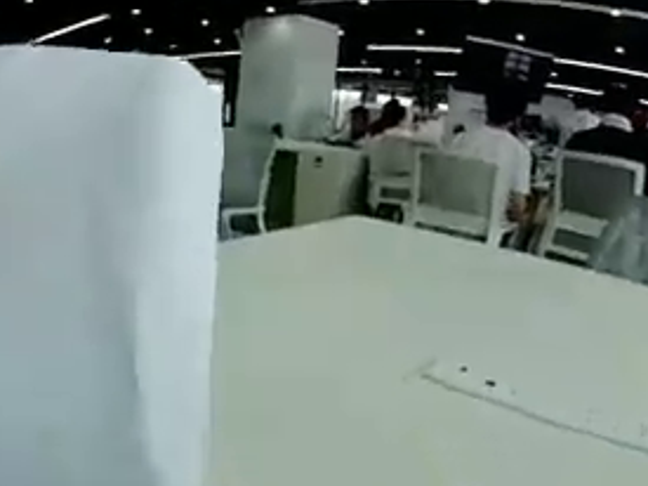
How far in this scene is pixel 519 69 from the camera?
107.54 inches

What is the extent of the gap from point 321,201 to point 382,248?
2.895 meters

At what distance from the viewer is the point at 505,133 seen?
2313 mm

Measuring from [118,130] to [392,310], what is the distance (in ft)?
1.441

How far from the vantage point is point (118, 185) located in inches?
7.94

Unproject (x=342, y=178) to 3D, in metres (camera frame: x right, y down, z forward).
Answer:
(0.139, -0.483, 3.671)

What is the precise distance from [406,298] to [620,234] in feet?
2.654

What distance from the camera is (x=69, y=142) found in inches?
7.98

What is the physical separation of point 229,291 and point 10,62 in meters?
0.438

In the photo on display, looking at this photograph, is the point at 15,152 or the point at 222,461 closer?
the point at 15,152

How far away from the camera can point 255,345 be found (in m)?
0.467

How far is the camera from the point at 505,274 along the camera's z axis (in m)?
0.787

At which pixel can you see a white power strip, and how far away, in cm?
[585, 421], 35.7 cm

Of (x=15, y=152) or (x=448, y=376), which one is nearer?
(x=15, y=152)

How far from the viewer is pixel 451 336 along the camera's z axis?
521 mm

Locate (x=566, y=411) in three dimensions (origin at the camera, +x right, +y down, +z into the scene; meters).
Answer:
(0.210, 0.143, 0.374)

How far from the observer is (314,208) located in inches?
150.20

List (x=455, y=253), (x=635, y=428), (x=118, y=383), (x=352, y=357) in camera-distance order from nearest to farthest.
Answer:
(x=118, y=383), (x=635, y=428), (x=352, y=357), (x=455, y=253)
